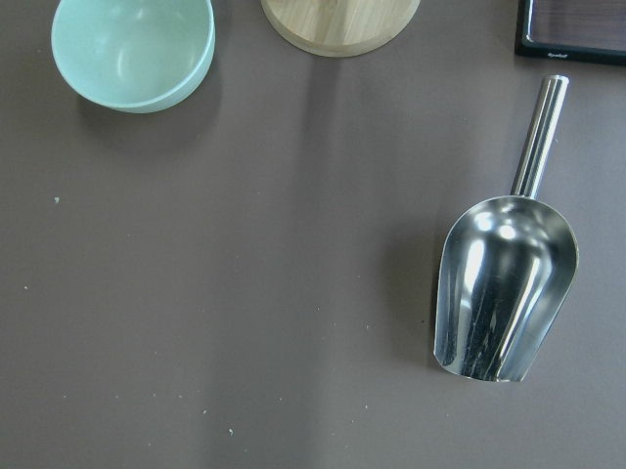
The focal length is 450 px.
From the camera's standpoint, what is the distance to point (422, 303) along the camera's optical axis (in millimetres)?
375

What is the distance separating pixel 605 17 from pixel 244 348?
1.374 feet

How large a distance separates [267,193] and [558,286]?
243mm

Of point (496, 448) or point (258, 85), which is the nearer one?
point (496, 448)

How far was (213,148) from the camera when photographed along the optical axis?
0.405 meters

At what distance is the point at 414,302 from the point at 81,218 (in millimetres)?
302

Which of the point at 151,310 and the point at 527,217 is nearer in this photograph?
the point at 527,217

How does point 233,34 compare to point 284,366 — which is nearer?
point 284,366

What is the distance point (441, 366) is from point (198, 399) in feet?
0.668

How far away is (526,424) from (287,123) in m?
0.319

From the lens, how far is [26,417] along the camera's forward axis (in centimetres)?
38.7

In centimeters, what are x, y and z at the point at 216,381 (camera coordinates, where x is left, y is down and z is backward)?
(8.2, 12.5, -38.0)

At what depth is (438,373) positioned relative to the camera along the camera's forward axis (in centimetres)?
36.7

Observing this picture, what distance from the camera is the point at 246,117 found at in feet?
1.332

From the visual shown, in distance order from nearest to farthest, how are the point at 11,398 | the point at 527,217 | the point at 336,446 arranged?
1. the point at 527,217
2. the point at 336,446
3. the point at 11,398

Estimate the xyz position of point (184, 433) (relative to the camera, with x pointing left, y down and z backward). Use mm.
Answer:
(108, 167, -376)

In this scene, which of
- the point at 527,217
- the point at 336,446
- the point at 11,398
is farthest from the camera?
the point at 11,398

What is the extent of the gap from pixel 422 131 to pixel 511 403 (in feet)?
0.772

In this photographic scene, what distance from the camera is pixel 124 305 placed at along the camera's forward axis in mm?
393

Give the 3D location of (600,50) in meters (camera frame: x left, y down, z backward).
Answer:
(-0.239, -0.153, -0.376)

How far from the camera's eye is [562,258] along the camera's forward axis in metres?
0.335

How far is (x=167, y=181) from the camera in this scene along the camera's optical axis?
1.326ft

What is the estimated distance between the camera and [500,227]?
13.82 inches
